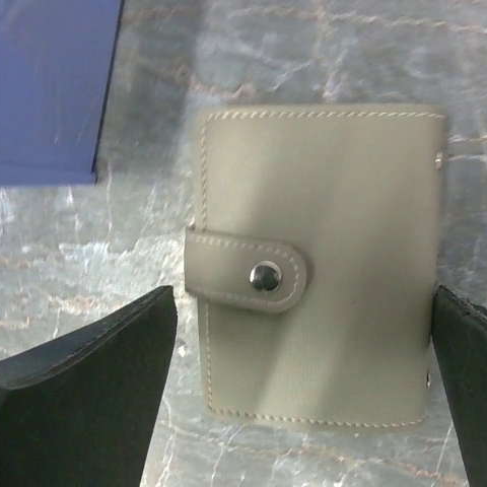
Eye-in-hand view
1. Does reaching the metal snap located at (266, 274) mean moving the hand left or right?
To reach the metal snap located at (266, 274), the hand has to go left.
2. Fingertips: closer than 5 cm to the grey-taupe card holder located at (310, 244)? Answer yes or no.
Yes
